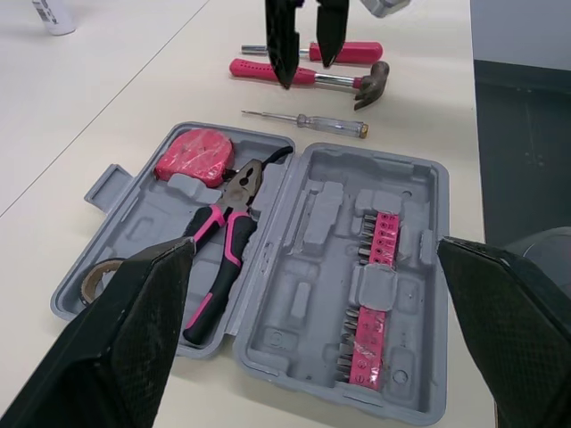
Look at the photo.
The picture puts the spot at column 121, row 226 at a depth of 26.9 cm.
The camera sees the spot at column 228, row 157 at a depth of 30.1 cm.
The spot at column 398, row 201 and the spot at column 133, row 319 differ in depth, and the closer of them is the spot at column 133, row 319.
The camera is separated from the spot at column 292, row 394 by 20.2 cm.
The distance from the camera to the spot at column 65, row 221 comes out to 28.4 cm.
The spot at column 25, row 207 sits 29.5 cm from the camera.
